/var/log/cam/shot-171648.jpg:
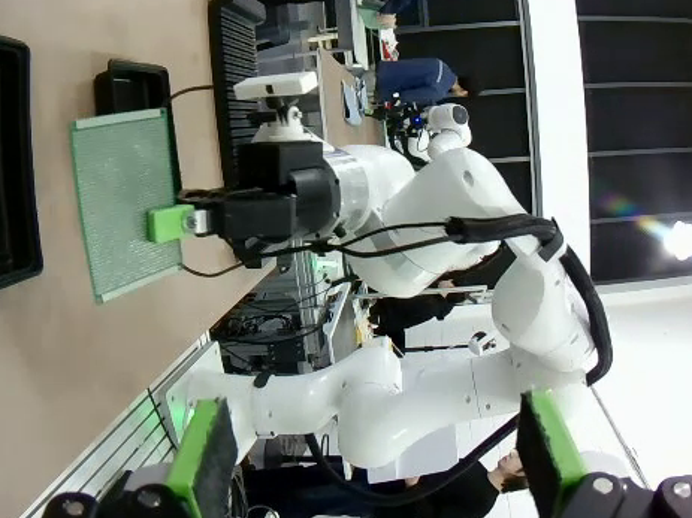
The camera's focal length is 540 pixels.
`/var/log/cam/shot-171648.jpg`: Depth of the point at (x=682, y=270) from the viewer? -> 16.7ft.
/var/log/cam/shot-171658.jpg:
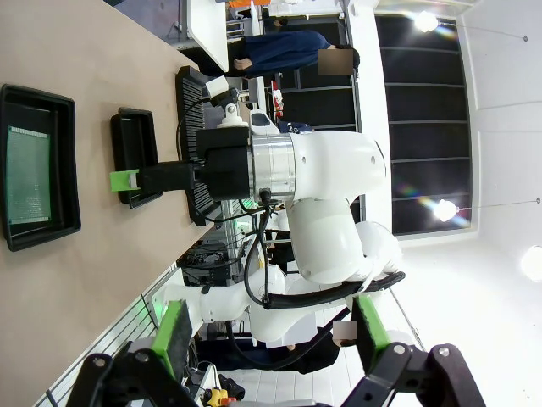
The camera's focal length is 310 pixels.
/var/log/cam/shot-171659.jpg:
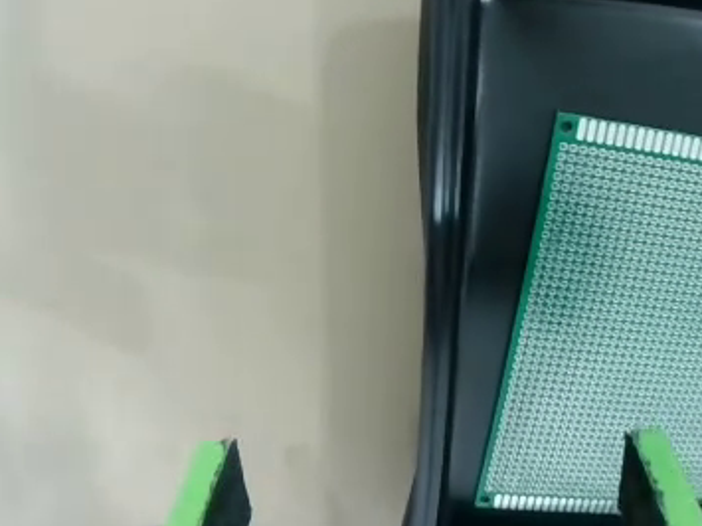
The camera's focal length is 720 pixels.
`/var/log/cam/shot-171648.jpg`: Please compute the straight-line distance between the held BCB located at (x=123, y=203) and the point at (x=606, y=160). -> 17.9ft.
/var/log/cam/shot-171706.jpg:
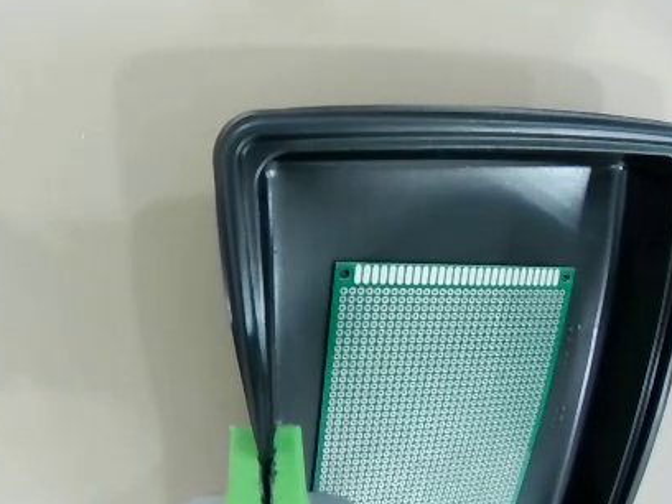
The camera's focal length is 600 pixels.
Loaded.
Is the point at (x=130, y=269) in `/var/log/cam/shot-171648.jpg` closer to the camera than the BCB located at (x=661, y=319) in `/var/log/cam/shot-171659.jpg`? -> No.
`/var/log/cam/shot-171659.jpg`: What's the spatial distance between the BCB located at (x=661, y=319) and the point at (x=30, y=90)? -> 0.6ft.
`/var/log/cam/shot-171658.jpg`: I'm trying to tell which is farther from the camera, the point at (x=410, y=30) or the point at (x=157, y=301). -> The point at (x=410, y=30).
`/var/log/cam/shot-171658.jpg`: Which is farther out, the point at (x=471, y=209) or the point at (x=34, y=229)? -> The point at (x=471, y=209).
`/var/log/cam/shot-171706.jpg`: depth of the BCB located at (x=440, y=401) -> 0.6ft.
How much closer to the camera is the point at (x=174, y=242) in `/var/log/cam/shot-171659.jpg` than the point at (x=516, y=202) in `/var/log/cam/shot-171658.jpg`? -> 11.5ft.
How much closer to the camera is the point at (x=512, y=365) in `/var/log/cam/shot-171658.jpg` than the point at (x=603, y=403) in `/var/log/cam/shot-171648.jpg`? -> 5.2ft.
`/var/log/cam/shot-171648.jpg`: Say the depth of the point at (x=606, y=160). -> 16.2ft.
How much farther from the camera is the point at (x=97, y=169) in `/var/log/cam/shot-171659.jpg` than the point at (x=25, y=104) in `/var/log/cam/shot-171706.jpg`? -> 0.1ft.
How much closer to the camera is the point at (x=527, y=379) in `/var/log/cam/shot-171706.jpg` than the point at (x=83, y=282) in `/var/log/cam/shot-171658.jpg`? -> 0.8ft.
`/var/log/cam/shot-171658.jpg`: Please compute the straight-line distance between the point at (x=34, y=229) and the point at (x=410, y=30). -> 19.7ft.
